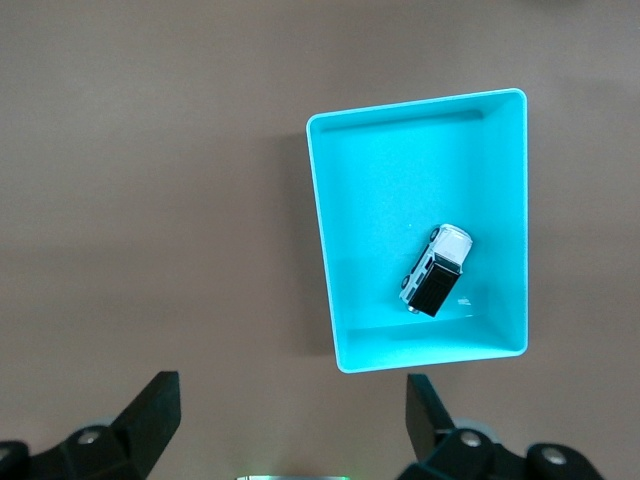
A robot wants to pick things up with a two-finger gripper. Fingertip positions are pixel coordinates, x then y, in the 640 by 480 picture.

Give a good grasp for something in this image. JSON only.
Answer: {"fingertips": [[412, 255], [457, 288]]}

